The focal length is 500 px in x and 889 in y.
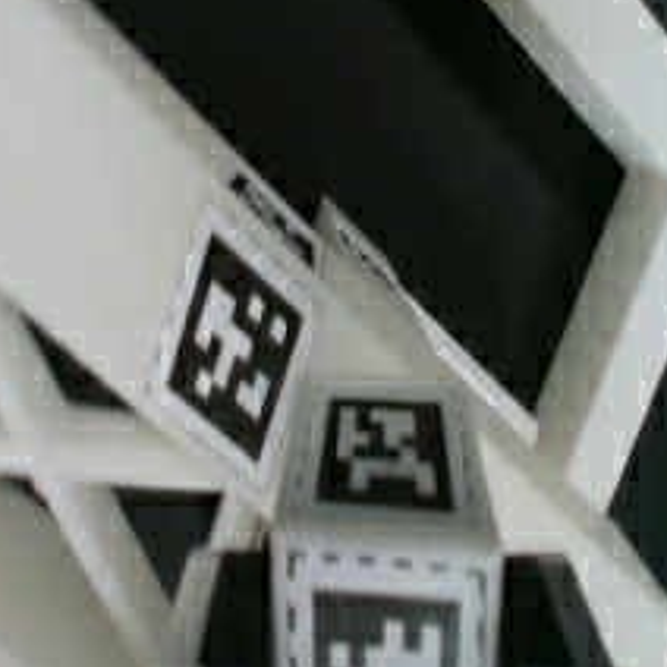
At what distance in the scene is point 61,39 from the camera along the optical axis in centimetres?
11.2

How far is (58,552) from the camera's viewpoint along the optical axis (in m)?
0.201

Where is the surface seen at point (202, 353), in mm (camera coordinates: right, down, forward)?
(-32, 3, 123)

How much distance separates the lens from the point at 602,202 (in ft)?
0.669

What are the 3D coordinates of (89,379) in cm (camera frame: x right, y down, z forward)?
(-9.6, 1.0, 19.9)

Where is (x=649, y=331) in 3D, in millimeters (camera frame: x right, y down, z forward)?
(116, 0, 182)

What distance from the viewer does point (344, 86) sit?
0.189 metres

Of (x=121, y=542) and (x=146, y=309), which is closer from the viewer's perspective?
(x=146, y=309)

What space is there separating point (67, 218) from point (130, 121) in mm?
21

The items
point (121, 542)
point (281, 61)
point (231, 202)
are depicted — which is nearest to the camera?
point (231, 202)

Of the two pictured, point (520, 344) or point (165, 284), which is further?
point (520, 344)

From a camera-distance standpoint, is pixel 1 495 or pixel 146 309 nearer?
pixel 146 309

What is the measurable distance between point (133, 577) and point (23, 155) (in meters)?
0.079

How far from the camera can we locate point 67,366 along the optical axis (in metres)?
0.198

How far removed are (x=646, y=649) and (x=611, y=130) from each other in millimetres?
105

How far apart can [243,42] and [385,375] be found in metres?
0.099

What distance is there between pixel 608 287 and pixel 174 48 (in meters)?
0.174

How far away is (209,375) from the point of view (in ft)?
0.407

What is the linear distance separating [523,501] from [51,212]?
4.90 inches

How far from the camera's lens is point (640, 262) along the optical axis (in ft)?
0.599

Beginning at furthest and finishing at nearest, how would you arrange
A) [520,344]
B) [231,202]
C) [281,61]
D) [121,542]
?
1. [520,344]
2. [281,61]
3. [121,542]
4. [231,202]

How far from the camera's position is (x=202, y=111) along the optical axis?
0.186 m

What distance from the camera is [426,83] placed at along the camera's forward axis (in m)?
0.191
